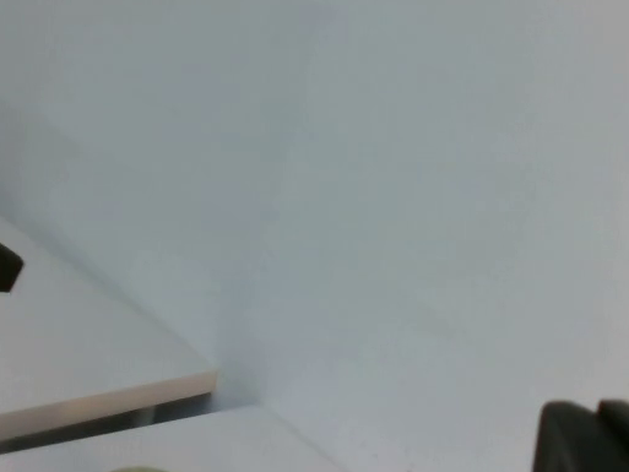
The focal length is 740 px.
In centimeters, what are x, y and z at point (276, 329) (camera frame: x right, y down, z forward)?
(-4.4, 10.7, 84.9)

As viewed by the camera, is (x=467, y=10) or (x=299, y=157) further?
(x=299, y=157)

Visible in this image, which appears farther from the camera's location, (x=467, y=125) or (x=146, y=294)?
(x=146, y=294)

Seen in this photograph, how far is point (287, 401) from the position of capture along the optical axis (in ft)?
2.771

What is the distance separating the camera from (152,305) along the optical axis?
3.272ft

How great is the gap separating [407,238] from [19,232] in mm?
743

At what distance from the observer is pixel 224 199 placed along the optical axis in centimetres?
88.2

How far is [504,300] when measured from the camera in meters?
0.648

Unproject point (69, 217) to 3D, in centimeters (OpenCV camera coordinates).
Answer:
(-36.4, -2.7, 110.2)

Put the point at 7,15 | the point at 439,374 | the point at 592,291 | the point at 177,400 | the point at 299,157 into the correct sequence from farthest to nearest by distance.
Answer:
the point at 7,15 → the point at 177,400 → the point at 299,157 → the point at 439,374 → the point at 592,291

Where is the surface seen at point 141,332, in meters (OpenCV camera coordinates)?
(-0.230, 0.129, 0.983)

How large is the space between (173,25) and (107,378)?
0.431 metres

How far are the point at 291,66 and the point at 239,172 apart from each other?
0.456 ft

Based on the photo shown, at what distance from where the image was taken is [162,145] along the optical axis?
3.115 ft

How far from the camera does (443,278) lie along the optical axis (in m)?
0.689

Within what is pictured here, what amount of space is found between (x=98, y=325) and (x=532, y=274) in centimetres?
58.4

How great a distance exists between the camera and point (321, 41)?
766 mm

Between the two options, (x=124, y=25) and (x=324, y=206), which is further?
(x=124, y=25)

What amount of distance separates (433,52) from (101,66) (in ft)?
1.714

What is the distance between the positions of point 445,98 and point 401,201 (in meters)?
0.104

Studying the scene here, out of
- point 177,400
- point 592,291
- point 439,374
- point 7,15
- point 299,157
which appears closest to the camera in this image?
point 592,291

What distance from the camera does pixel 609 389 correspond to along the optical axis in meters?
0.593

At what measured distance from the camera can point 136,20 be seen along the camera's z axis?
0.958m
